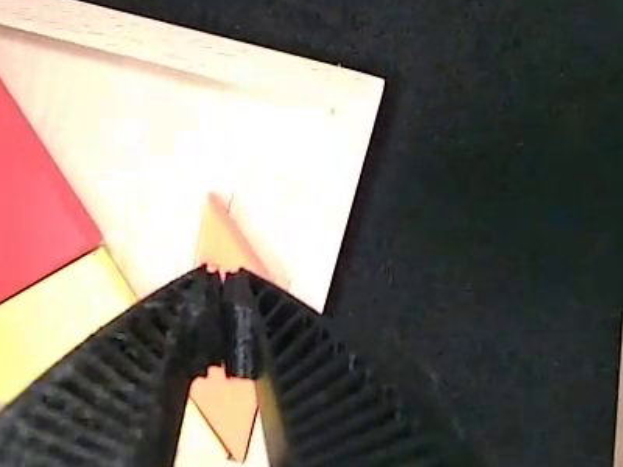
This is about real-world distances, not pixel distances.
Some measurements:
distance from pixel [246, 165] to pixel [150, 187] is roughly 1 in
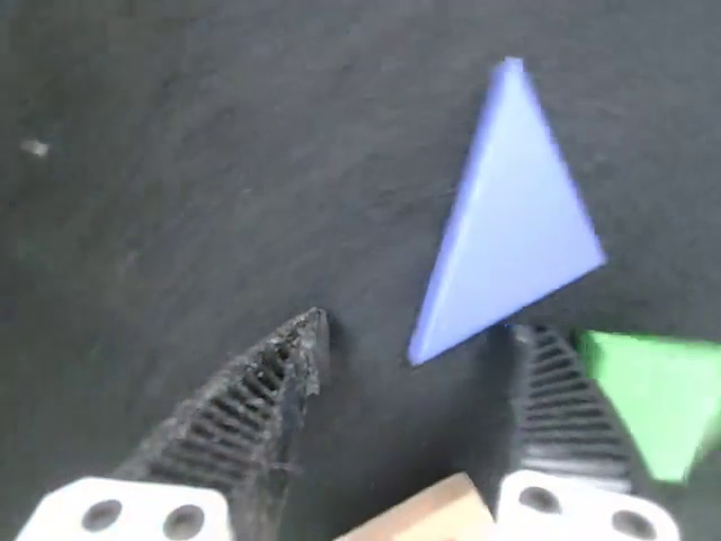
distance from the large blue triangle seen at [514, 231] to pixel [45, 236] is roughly 4 in
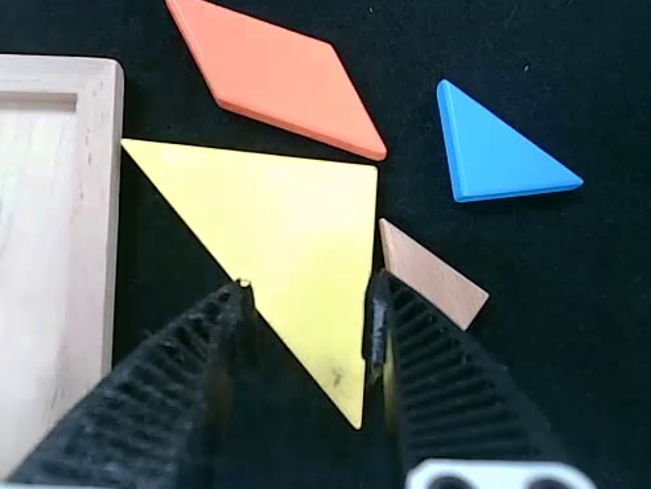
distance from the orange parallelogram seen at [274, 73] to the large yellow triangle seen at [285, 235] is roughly 2 in
